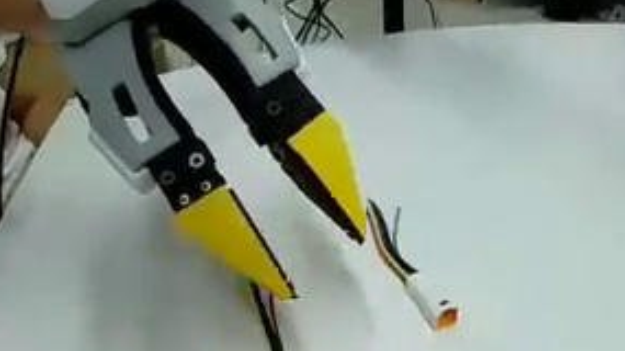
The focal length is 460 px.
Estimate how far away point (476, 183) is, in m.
0.277
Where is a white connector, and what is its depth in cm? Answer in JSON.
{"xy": [441, 312], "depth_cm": 18.1}
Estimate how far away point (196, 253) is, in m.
0.226
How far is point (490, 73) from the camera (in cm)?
45.4
